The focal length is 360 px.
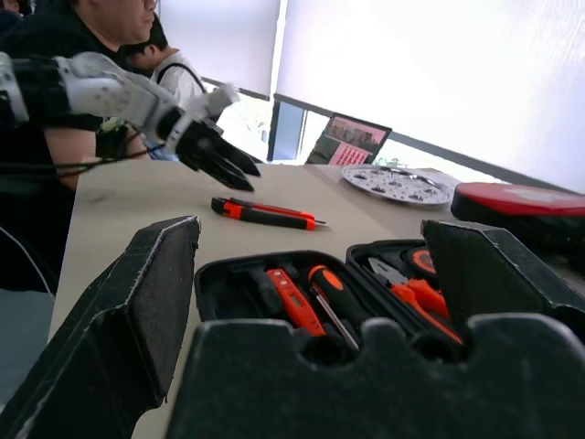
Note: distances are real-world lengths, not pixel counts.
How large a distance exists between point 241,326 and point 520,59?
0.986m

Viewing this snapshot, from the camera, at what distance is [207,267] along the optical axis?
292 millimetres

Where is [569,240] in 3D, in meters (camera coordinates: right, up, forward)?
(0.344, -0.032, 0.442)

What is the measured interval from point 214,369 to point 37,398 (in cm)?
2.6

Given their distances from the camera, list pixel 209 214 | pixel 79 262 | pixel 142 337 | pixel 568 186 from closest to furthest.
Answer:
pixel 142 337
pixel 79 262
pixel 209 214
pixel 568 186

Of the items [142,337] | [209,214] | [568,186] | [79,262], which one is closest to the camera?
[142,337]

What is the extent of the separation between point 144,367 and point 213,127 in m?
0.399

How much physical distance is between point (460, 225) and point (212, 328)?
0.062 meters

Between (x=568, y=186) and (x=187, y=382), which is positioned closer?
(x=187, y=382)

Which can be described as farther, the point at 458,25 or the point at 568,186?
the point at 458,25

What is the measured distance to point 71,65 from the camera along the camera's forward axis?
37.9 centimetres

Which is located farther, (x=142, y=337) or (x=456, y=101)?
(x=456, y=101)

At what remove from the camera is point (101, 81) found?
0.384 metres

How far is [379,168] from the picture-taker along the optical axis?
0.775m

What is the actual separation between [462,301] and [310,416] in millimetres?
56

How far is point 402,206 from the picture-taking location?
0.612m

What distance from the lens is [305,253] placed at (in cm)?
34.5

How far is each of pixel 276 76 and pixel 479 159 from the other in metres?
0.965

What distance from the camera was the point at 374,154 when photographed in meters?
0.995

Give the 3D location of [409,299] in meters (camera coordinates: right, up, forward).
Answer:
(0.101, -0.071, 0.303)

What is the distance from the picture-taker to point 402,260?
14.89 inches

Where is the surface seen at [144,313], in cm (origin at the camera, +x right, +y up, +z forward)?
(-2.5, -1.7, 6.3)

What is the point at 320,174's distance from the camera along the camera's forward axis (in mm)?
709
